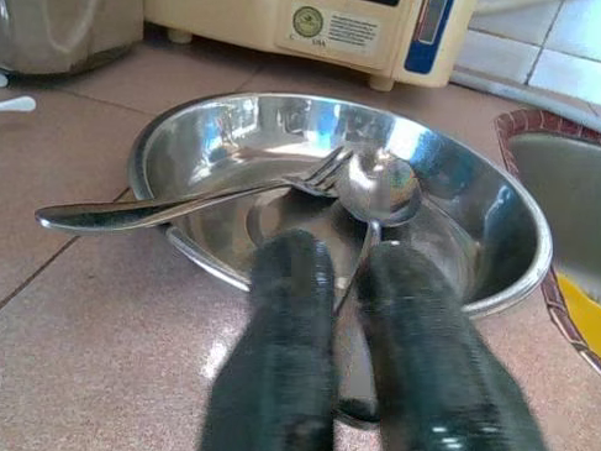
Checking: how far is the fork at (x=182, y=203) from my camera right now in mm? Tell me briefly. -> Around 160mm.
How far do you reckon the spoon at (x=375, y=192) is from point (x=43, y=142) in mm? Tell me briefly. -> Close to 159mm.
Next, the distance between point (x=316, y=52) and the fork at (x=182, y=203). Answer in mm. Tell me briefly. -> Around 212mm.
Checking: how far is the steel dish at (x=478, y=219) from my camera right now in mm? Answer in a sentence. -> That's 219mm.
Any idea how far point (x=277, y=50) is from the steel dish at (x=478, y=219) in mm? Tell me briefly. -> Roughly 193mm.
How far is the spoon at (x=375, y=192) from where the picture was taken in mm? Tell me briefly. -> Estimated at 234mm.
